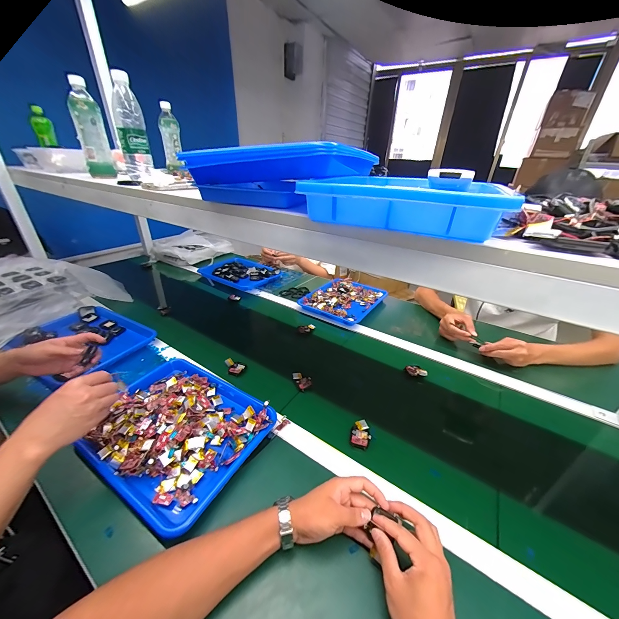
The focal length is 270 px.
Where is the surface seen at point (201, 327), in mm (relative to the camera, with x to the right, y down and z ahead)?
(-736, 124, 1815)

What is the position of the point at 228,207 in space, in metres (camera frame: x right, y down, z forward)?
(-0.128, -0.161, 0.419)

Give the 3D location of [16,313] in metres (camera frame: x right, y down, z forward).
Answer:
(-0.797, 0.012, 0.723)

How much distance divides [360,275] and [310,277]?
1359 millimetres

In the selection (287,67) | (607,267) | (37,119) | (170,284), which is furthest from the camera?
(287,67)

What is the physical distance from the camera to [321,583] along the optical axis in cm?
34.5

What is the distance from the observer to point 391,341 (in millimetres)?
824

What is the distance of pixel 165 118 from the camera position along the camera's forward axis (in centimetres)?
82.5

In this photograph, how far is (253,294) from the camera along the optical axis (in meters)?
1.03

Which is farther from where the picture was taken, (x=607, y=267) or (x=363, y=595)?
(x=363, y=595)

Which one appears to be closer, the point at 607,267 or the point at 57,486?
the point at 607,267

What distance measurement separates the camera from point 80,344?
549 mm

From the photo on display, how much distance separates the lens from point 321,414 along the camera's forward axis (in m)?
0.57

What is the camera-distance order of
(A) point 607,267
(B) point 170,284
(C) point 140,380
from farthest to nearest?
(B) point 170,284, (C) point 140,380, (A) point 607,267

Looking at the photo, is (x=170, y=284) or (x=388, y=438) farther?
(x=170, y=284)

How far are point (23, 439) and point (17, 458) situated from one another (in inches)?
0.85

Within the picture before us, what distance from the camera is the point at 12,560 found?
1.515ft

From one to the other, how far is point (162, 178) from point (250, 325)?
1655 mm

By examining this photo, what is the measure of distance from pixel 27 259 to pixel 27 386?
0.62 meters

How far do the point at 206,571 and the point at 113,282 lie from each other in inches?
37.54

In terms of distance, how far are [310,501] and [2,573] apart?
56.0cm

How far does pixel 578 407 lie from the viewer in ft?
1.99

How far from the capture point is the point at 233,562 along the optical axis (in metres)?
0.33
